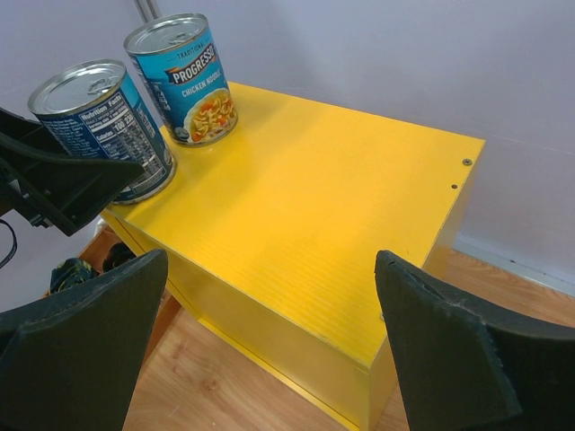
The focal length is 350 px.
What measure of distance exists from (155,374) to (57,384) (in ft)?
1.928

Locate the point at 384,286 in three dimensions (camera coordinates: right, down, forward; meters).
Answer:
(0.039, 0.029, 0.137)

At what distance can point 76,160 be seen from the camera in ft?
0.919

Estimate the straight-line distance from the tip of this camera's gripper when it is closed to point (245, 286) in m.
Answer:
0.129

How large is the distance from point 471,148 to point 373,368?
0.218m

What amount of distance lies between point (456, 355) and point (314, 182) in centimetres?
25.5

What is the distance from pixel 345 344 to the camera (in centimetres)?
22.9

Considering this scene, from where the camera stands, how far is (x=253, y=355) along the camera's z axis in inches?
22.39

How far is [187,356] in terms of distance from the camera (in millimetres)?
600

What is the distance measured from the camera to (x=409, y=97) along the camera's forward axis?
52.0 centimetres

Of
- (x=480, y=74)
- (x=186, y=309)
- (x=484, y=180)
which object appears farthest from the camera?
(x=186, y=309)

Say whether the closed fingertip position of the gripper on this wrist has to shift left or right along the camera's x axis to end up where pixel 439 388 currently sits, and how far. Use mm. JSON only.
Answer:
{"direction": "right", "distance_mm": 47}

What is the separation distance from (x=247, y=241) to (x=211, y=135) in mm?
150

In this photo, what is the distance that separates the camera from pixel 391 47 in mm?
484

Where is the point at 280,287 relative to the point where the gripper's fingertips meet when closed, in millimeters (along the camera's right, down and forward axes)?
(3, 37, 115)

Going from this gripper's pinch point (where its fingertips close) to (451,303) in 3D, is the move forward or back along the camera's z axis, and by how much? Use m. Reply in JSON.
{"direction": "back", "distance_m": 0.060}

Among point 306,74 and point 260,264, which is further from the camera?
point 306,74

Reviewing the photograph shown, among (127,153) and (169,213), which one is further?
(169,213)

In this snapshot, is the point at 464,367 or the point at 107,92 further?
the point at 107,92

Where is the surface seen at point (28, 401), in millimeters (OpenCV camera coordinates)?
(-52, 38, 70)

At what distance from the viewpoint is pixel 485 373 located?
2.75 inches

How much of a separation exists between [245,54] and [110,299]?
64.6 cm

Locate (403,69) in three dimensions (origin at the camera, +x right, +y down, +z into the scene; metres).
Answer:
(0.169, -0.205, 0.495)

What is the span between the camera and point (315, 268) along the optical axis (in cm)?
26.9

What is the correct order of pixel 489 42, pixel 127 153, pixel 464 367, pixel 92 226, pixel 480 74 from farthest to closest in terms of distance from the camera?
pixel 92 226
pixel 480 74
pixel 489 42
pixel 127 153
pixel 464 367

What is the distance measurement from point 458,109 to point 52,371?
1.762ft

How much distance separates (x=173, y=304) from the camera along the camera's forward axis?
64.4cm
